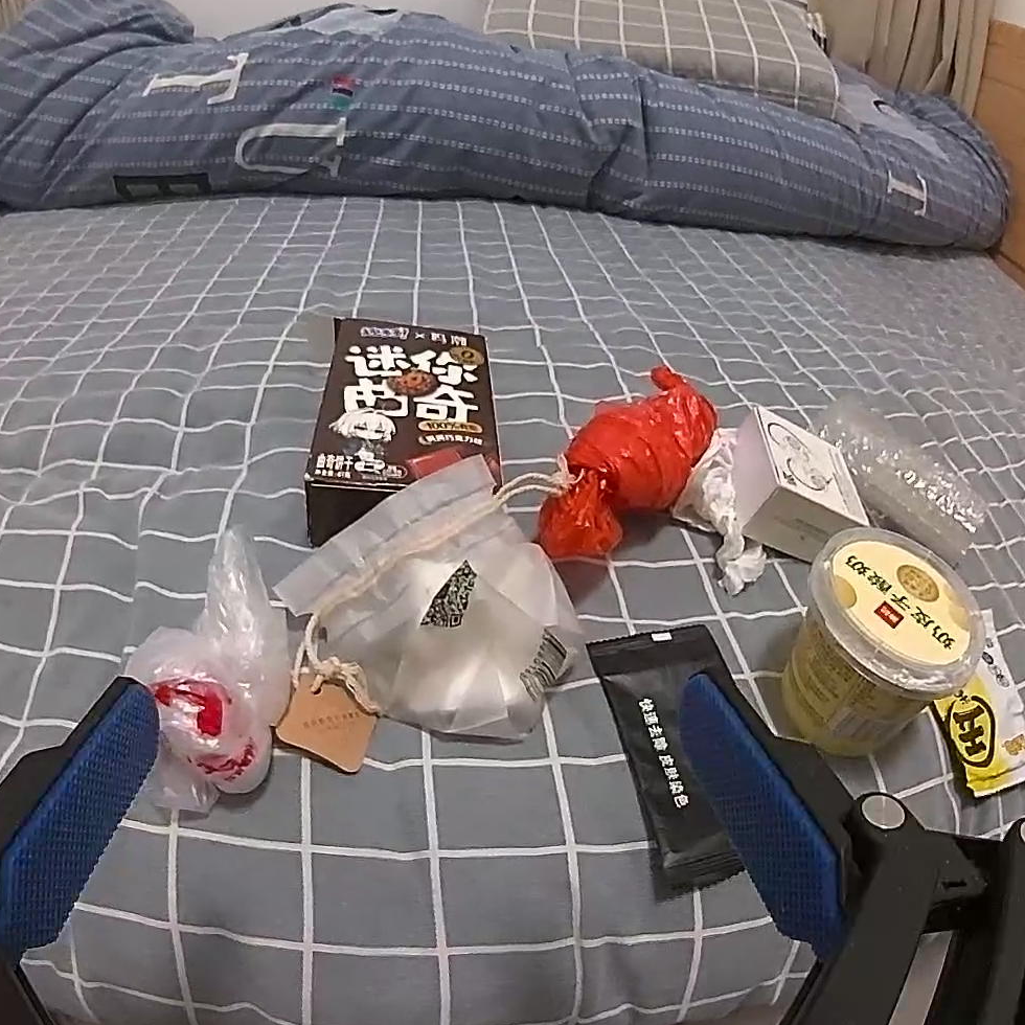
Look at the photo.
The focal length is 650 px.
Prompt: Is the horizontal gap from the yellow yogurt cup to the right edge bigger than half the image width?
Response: No

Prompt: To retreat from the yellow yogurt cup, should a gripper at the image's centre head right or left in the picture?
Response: Left

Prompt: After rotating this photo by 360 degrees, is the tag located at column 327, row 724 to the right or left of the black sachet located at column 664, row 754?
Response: Left

